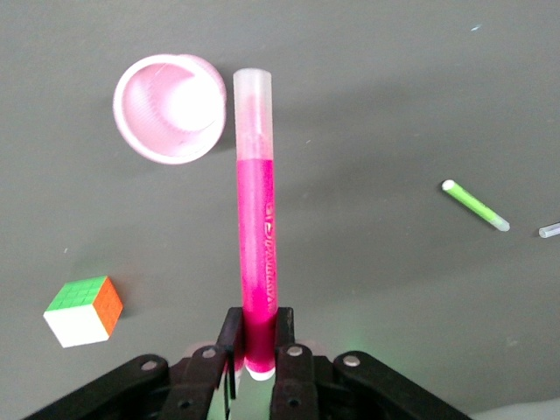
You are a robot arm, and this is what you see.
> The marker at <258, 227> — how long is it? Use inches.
roughly 5 inches
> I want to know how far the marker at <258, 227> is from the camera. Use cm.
roughly 14 centimeters
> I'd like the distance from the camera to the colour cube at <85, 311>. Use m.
roughly 0.42 meters
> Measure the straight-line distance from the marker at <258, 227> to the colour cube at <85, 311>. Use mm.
roughly 386 millimeters
